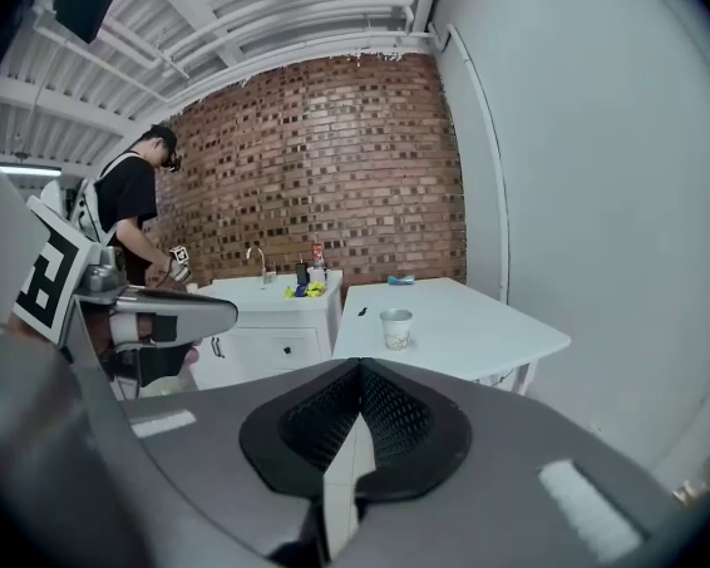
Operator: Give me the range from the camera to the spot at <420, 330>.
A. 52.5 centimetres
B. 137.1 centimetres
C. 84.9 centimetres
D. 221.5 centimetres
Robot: A.
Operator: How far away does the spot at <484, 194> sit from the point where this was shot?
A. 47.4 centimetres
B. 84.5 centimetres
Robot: B.
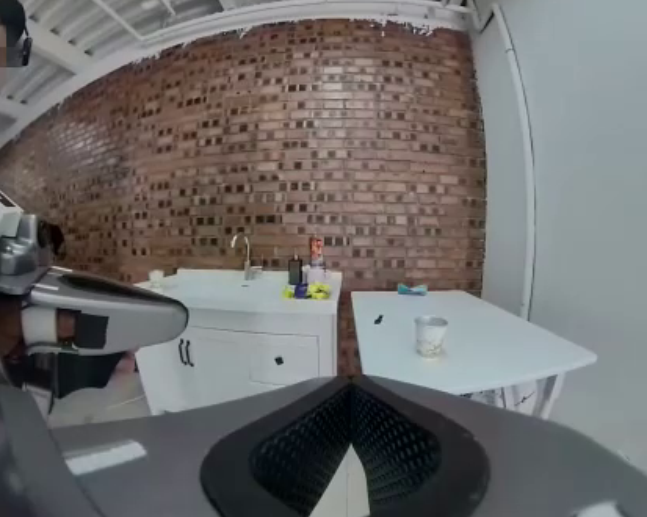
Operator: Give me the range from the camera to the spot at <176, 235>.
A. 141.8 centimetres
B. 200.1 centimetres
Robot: A.
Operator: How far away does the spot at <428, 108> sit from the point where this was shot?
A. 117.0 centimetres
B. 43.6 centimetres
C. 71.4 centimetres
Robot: A.
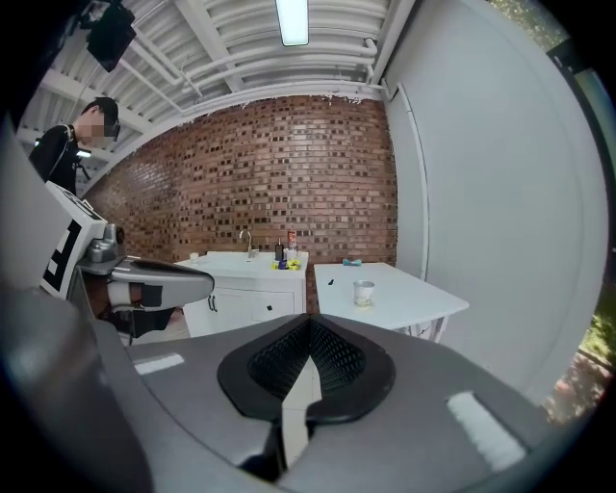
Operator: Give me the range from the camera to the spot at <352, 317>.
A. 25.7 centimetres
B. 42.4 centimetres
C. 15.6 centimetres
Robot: B.
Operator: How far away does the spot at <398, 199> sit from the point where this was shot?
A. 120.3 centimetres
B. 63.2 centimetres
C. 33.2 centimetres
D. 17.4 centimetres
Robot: A.
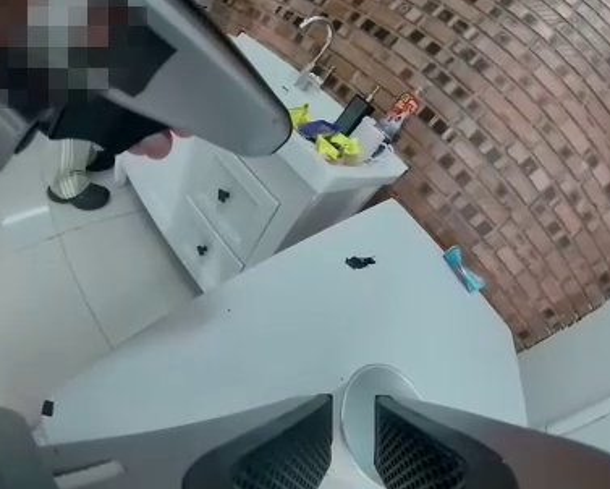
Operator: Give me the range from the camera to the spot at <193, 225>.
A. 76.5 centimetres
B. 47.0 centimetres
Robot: A.
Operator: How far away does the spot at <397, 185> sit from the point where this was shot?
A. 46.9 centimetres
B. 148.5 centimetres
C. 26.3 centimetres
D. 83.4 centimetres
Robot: D.
